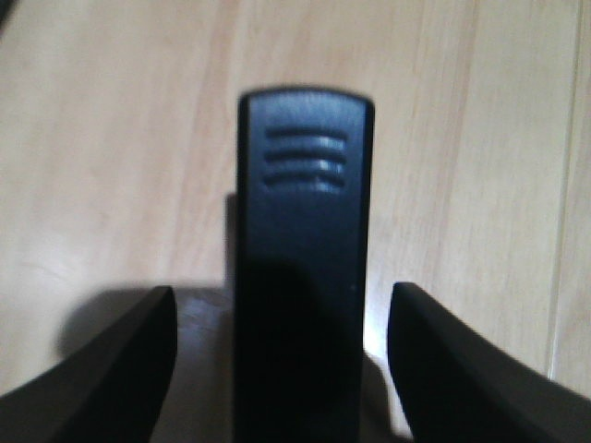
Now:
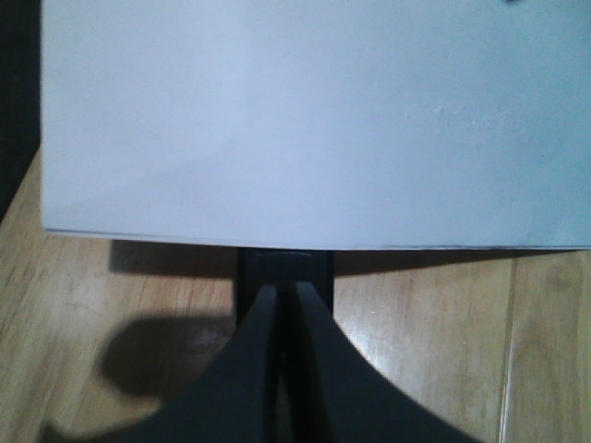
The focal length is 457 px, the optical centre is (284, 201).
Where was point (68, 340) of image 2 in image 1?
[18, 308]
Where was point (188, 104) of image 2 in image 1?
out of view
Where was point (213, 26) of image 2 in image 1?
out of view
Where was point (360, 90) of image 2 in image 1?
out of view
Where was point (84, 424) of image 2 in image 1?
hidden
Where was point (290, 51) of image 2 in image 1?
out of view
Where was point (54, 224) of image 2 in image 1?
out of view
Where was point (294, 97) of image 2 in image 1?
out of view
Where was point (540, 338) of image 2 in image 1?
out of view
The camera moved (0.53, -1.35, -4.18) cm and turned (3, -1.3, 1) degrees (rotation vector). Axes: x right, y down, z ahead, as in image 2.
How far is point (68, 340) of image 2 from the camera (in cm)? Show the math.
Same point in image 1: (18, 308)
Lens distortion: small
With the camera's turn undone = (18, 308) rotated by (-3, 1.3, -1) degrees = (30, 337)
Shift in x = 30 - 68 = -38 px
Pixels from centre = 30 - 284 = -254 px
Depth = (focal length × move right - pixels from centre × move ahead) / shift = (457 × 0.53 - (-254) × (-4.18)) / (-38) = (242.21 - 1061.72) / (-38) = -819.51 / (-38) = 21.6 cm
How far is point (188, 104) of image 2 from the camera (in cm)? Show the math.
Same point in image 1: out of view, so can't triangulate
Depth ≈ 15.8 cm
